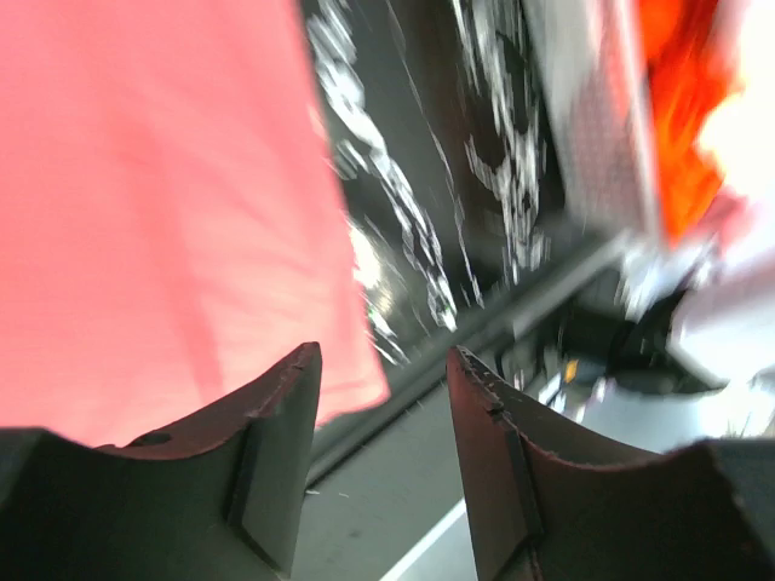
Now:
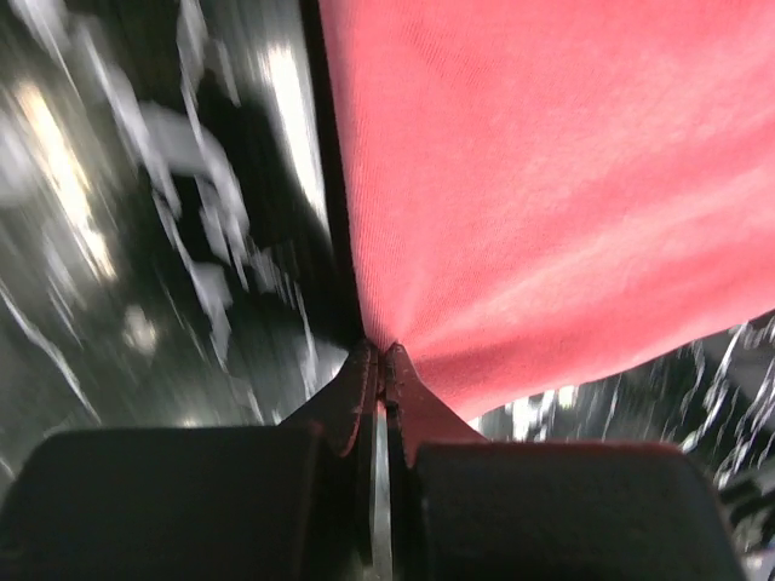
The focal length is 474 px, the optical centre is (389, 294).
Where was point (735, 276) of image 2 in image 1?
[235, 103]
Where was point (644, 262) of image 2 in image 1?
[131, 99]
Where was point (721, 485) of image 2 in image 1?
[451, 328]
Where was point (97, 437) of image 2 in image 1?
on the gripper
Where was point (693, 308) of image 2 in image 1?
[212, 132]
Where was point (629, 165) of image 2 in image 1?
[43, 22]
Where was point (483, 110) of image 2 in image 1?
out of view
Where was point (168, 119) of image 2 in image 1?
out of view
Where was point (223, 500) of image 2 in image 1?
on the gripper
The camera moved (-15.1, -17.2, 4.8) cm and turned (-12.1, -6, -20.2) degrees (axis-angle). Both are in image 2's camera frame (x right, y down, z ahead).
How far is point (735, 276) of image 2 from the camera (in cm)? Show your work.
In image 1: (235, 103)
Lens distortion: small
Without the rotation = (235, 103) rotated by (12.1, 6, 20.2) degrees = (372, -58)
Shift in x = 372 - 735 = -363 px
Pixels from centre = 372 - 389 = -17 px
Depth = (focal length · move right - pixels from centre · move ahead) / shift = (474 · (-15.1) - (-17) · 4.8) / (-363) = (-7157.4 - (-81.6)) / (-363) = -7075.8 / (-363) = 19.5 cm
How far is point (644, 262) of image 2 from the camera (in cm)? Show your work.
In image 1: (131, 99)
Lens distortion: small
Without the rotation = (131, 99) rotated by (12.1, 6, 20.2) degrees = (268, -97)
Shift in x = 268 - 644 = -376 px
Pixels from centre = 268 - 389 = -121 px
Depth = (focal length · move right - pixels from centre · move ahead) / shift = (474 · (-15.1) - (-121) · 4.8) / (-376) = (-7157.4 - (-580.8)) / (-376) = -6576.6 / (-376) = 17.5 cm
